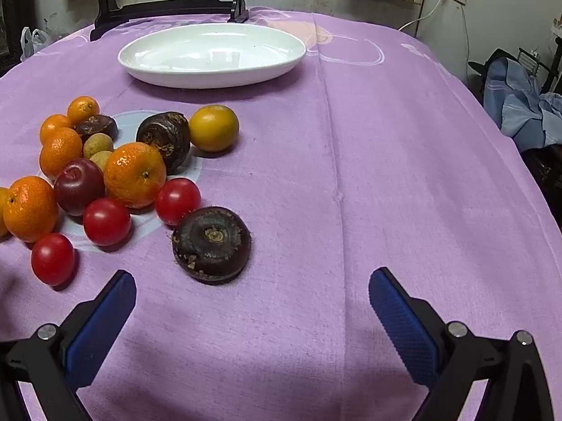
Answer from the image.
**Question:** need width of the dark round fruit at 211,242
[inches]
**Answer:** About 1.7 in across.

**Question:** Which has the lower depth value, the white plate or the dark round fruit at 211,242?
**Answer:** That's the dark round fruit.

